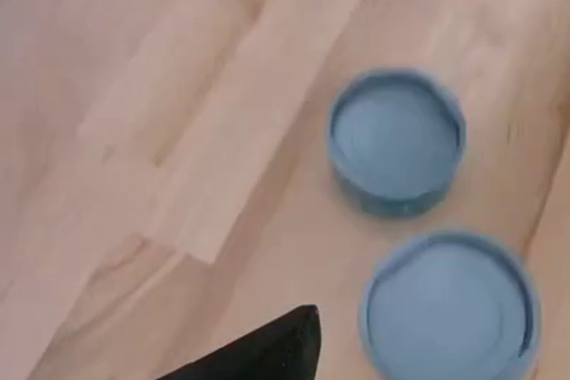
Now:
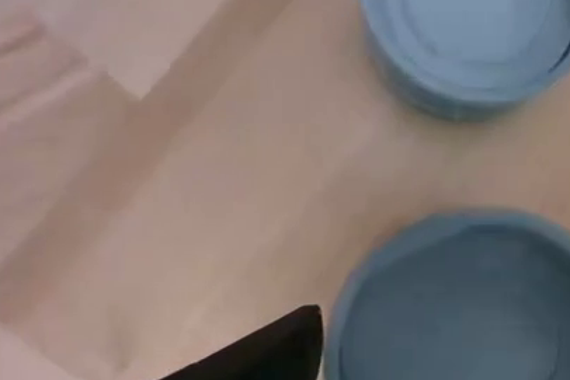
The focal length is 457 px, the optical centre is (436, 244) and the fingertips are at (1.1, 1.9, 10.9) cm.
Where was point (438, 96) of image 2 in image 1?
[392, 201]
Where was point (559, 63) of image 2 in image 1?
[453, 162]
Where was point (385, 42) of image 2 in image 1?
[352, 177]
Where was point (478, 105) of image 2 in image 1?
[416, 198]
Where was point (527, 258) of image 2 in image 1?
[463, 253]
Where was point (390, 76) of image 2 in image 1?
[362, 201]
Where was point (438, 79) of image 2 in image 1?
[390, 191]
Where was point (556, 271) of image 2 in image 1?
[481, 255]
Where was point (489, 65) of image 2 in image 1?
[415, 176]
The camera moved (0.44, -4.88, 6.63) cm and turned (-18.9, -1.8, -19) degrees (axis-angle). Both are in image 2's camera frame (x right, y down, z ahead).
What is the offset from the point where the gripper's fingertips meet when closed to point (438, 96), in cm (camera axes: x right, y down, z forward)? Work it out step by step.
Match in image 1: (392, 201)
Lens distortion: small
With the camera's turn undone = (392, 201) rotated by (18.9, 1.8, 19) degrees = (447, 30)
Parallax in y = 30 - 96 = -66 px
Pixels from centre = 30 - 244 = -214 px
Depth = (focal length * move down - pixels from centre * move ahead) / parallax = (457 * (-4.88) - (-214) * 6.63) / (-66) = (-2230.16 - (-1418.82)) / (-66) = -811.34 / (-66) = 12.3 cm
Right of the camera = (x - centre x) * depth / focal length = (438 - 436) * 12.3 / 457 = 0.1 cm
Down from the camera = (y - centre y) * depth / focal length = (96 - 244) * 12.3 / 457 = -4.0 cm
Offset = (right, down, depth) - fingertips = (0.1, -4.0, 12.3) - (1.1, 1.9, 10.9) = (-1.0, -5.9, 1.4) cm
Would the fingertips close on that exact spot? no
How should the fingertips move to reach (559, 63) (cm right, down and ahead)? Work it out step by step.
Match in image 1: (453, 162)
Lens distortion: small
With the camera's turn undone = (453, 162) rotated by (18.9, 1.8, 19) degrees = (526, 7)
Parallax in y = 7 - 63 = -56 px
Pixels from centre = 7 - 244 = -237 px
Depth = (focal length * move down - pixels from centre * move ahead) / parallax = (457 * (-4.88) - (-237) * 6.63) / (-56) = (-2230.16 - (-1571.31)) / (-56) = -658.85 / (-56) = 11.8 cm
Right of the camera = (x - centre x) * depth / focal length = (559 - 436) * 11.8 / 457 = 3.2 cm
Down from the camera = (y - centre y) * depth / focal length = (63 - 244) * 11.8 / 457 = -4.7 cm
Offset = (right, down, depth) - fingertips = (3.2, -4.7, 11.8) - (1.1, 1.9, 10.9) = (2.1, -6.6, 0.9) cm
Would the fingertips close on that exact spot? no
